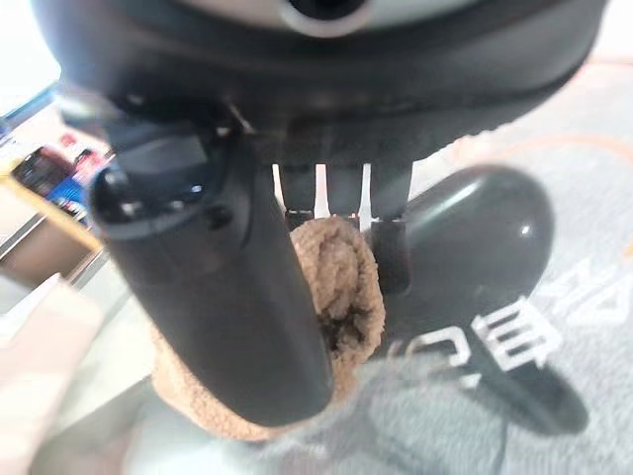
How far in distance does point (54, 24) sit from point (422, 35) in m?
0.049

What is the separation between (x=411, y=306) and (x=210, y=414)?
4.08 inches

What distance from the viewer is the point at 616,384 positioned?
0.302 ft

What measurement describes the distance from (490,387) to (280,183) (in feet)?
0.365

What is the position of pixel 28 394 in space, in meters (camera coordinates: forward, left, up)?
(0.267, 0.262, -0.134)

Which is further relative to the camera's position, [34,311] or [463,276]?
[34,311]

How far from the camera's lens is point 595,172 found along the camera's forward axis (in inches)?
5.68

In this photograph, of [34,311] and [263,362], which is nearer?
[263,362]

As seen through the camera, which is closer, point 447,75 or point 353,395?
point 447,75

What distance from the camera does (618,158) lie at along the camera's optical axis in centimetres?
14.1

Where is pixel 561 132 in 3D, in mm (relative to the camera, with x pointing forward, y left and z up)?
(172, -144, 68)

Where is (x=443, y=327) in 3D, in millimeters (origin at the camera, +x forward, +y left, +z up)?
(136, -59, -36)

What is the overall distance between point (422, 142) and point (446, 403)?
0.103m

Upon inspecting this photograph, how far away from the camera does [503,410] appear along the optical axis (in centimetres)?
10.4

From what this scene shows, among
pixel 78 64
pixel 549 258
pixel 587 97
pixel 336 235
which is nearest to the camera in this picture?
pixel 78 64

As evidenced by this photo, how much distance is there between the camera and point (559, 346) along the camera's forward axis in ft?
0.351

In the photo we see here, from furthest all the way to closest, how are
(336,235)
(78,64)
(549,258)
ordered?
(549,258) > (336,235) > (78,64)

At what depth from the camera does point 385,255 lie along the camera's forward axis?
117 millimetres

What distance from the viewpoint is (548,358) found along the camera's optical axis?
10.6cm

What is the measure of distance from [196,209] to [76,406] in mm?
360

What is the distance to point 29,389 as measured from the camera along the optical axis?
0.884ft

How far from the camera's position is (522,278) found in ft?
0.429

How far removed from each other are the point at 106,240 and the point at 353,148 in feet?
0.162
